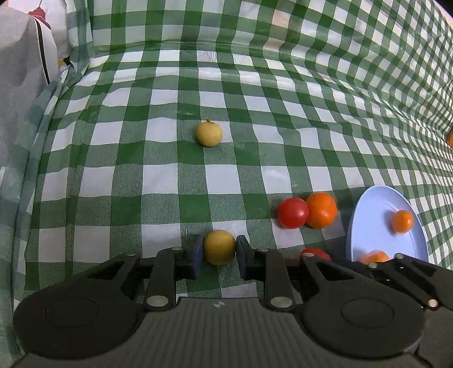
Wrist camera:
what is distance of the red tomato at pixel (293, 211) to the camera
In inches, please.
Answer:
7.4 in from the camera.
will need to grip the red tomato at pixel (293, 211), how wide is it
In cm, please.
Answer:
roughly 3.2 cm
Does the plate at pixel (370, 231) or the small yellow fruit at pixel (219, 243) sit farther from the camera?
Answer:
It's the plate.
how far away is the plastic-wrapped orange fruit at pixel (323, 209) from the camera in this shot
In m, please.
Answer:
Maybe 0.193 m.
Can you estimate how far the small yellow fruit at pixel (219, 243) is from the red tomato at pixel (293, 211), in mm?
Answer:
Around 87 mm, point to point.
